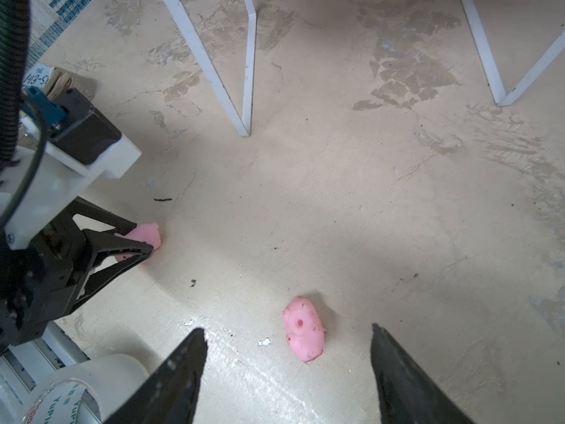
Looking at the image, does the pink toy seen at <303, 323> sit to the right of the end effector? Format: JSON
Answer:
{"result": true}
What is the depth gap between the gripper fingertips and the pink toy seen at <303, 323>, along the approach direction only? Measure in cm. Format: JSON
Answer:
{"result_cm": 7.7}
